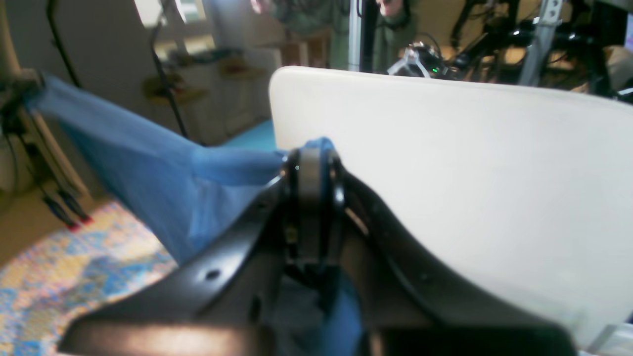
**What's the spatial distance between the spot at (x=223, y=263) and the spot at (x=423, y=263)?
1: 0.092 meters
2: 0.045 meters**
2

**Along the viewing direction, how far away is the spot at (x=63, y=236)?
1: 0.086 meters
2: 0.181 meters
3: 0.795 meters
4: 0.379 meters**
3

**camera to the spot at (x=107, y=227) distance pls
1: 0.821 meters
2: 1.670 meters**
1

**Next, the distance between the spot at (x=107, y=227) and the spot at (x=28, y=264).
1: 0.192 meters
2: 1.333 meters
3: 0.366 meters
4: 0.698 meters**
1

